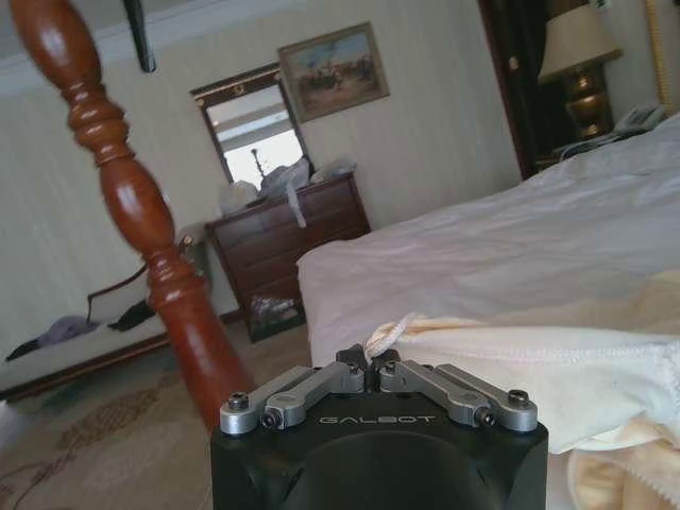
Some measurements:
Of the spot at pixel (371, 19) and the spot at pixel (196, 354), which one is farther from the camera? The spot at pixel (371, 19)
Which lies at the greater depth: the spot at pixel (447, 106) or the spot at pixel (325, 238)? The spot at pixel (447, 106)
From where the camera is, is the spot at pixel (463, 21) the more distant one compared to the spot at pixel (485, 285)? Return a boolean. True
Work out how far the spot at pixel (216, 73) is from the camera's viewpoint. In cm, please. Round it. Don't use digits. Three hundred forty centimetres
